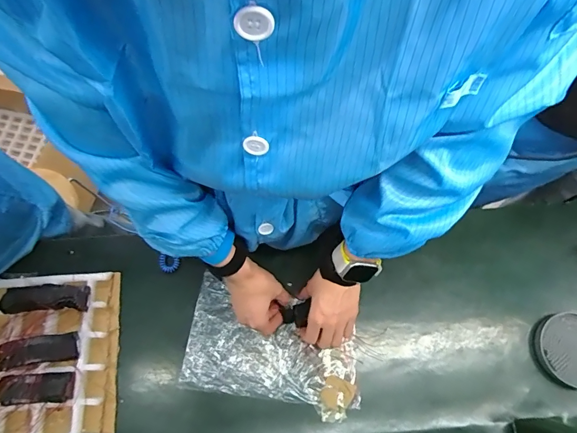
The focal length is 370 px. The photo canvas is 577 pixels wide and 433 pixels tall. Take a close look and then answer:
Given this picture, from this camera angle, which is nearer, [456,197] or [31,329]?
[456,197]

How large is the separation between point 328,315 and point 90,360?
0.376m

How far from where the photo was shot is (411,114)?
9.23 inches

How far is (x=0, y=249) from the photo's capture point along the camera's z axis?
0.626 metres

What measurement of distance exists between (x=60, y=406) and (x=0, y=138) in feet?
4.035

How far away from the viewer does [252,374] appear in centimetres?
59.0

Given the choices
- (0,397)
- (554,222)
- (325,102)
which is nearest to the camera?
(325,102)

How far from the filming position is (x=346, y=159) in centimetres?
28.4

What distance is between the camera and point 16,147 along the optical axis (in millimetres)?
1372

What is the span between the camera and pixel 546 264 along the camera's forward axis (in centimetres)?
64.2

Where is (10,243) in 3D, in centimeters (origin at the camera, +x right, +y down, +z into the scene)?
(-47.0, 4.5, 63.8)

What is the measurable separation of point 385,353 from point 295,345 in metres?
0.148

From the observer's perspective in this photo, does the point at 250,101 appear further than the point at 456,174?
No

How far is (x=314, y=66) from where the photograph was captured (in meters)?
0.221

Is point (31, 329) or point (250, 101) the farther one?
point (31, 329)

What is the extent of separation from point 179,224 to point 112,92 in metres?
0.184

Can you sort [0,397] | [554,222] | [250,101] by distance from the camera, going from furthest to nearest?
[554,222] → [0,397] → [250,101]

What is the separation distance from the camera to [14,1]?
0.646 ft

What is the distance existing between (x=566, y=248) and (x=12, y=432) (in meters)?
0.927

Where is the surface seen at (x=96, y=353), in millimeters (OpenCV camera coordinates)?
(-302, 216, 589)

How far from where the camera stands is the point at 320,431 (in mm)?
556

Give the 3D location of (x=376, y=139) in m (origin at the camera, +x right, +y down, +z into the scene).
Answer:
(0.061, -0.053, 0.259)

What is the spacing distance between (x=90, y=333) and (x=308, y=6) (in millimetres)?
592
